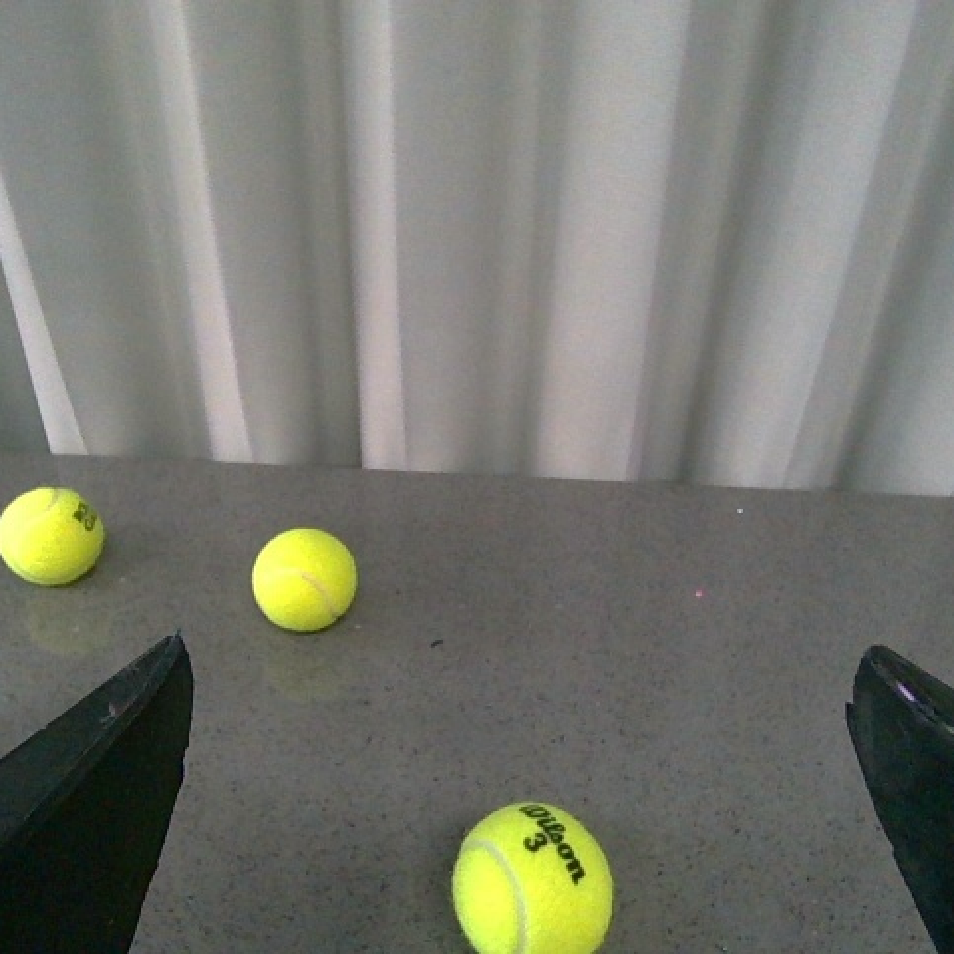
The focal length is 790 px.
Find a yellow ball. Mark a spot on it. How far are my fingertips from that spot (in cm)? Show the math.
Where the fingertips would meet: at (506, 664), depth ≈ 10.0 cm
Yellow ball: at (533, 873), depth ≈ 31.9 cm
Ahead = object depth − fingertip depth = 31.9 − 10.0 = 21.9 cm
Right of the fingertips ≈ 2.8 cm
Down from the fingertips ≈ 13.4 cm
Distance = √(ahead² + right² + down²) = √(21.9² + 2.8² + 13.4²) = 25.8 cm
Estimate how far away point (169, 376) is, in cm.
73.0
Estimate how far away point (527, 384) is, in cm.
70.5
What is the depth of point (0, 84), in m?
0.569
